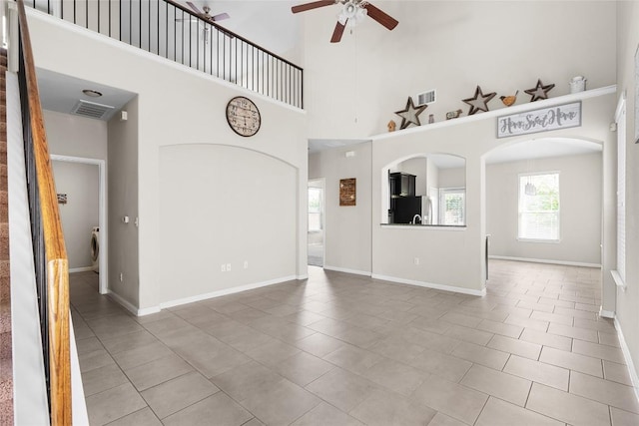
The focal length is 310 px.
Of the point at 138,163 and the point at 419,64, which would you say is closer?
the point at 138,163

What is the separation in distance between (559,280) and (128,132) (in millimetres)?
7611

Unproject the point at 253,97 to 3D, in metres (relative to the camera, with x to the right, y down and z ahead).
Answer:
(-1.06, -1.86, 5.03)

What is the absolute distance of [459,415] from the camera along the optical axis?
200 cm

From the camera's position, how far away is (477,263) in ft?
16.0

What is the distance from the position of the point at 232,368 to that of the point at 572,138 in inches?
193

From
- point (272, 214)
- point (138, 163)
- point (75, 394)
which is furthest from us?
point (272, 214)

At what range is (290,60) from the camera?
24.8 ft

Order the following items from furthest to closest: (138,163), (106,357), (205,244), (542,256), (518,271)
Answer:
(542,256), (518,271), (205,244), (138,163), (106,357)

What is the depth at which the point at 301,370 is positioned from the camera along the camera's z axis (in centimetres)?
255

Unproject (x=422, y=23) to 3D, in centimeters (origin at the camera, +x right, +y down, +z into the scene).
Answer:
(189, -348, 575)

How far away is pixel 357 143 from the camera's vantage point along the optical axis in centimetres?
648

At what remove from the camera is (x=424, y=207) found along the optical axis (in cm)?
756

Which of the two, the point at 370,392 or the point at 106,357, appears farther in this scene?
the point at 106,357

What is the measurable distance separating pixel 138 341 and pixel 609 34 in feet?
22.4

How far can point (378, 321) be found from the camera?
367 centimetres

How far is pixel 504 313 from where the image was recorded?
4.00 m

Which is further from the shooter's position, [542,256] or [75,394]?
[542,256]

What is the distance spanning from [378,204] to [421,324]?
115 inches

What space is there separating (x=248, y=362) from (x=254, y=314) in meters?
1.24

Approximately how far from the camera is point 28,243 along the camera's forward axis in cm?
149

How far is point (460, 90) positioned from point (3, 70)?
5879 mm

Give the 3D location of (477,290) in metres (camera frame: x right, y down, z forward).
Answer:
(2.45, 1.21, 4.86)
